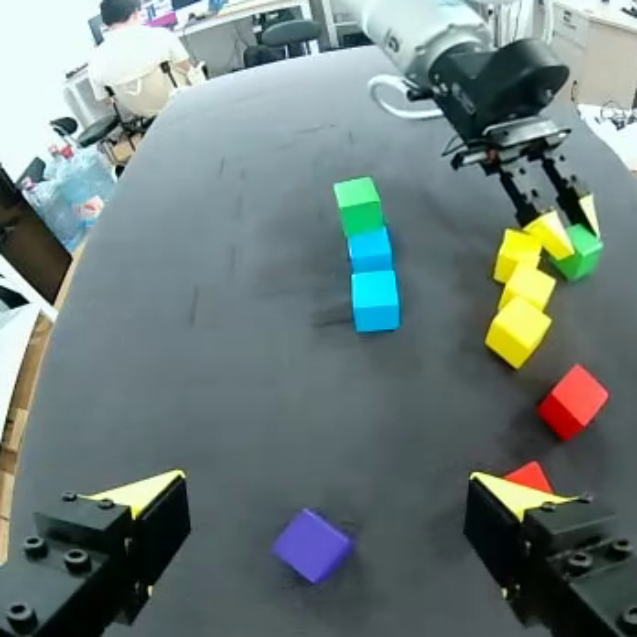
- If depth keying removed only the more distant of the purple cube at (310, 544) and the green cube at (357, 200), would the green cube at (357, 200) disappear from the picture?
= yes
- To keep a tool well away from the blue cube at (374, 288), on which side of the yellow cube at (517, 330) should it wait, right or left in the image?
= right
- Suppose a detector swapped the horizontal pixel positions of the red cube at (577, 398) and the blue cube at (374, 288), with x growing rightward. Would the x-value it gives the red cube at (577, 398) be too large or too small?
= too small
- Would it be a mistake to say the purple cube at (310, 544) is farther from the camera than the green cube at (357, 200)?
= yes
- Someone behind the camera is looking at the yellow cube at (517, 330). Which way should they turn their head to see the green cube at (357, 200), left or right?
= left
